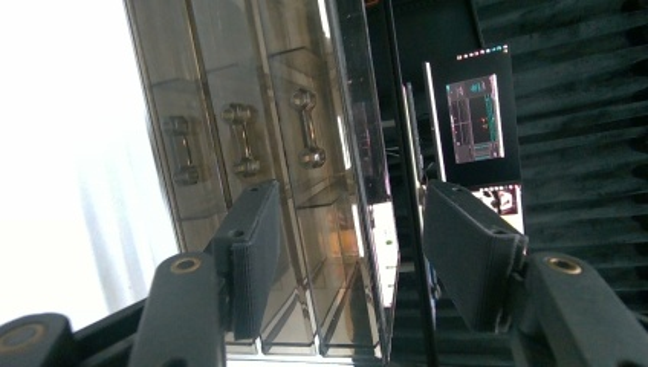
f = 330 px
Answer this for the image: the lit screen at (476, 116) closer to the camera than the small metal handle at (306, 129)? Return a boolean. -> False
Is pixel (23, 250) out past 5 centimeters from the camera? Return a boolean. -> True
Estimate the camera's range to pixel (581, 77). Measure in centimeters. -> 179.8 centimeters.
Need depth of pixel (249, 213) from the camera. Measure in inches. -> 3.3 inches.
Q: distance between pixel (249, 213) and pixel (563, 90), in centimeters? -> 226.6 centimeters.
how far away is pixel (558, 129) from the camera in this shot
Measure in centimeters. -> 186.1 centimeters.
